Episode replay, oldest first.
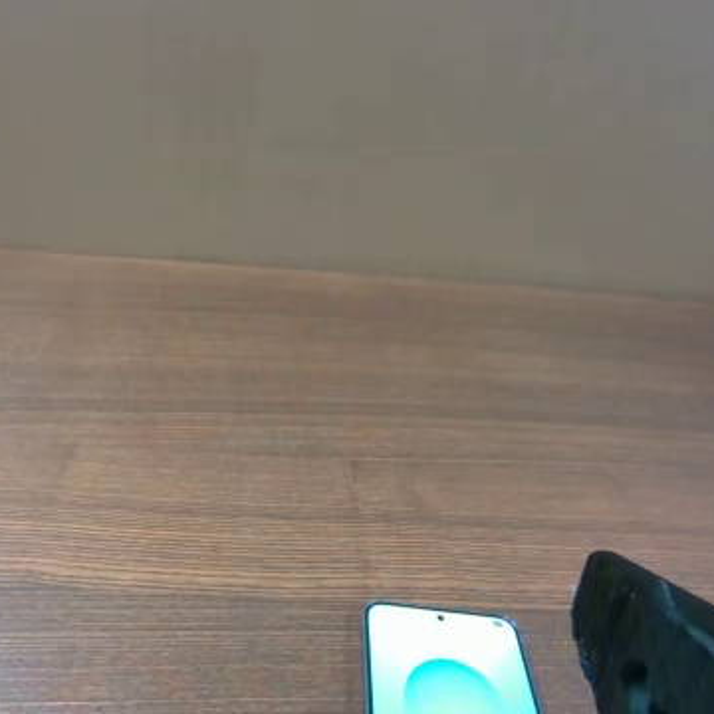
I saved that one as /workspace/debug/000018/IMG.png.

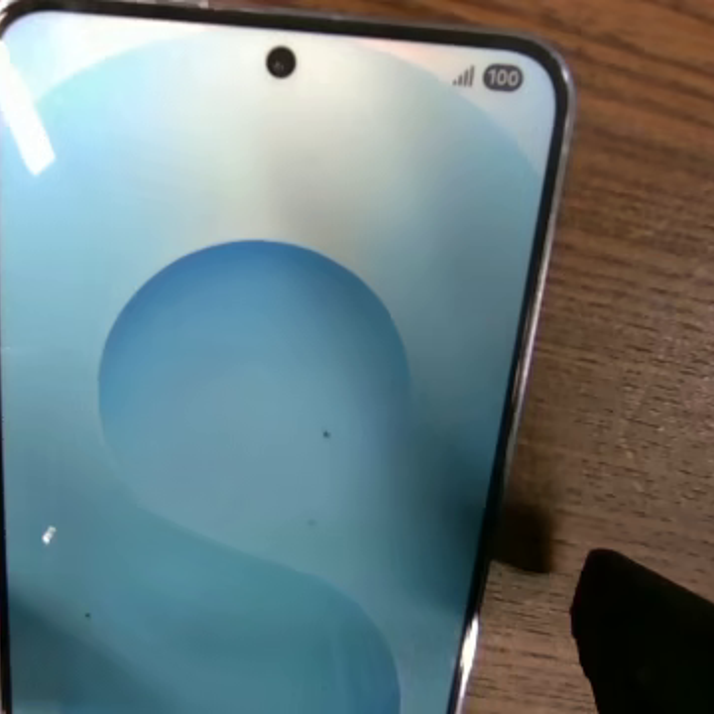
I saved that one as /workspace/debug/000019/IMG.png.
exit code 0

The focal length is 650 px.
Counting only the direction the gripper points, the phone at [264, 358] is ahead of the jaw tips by 7 mm.
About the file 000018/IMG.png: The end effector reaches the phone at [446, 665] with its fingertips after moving 77 mm to the right, 161 mm down and 113 mm forward.
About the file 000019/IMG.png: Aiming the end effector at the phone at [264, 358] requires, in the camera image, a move up.
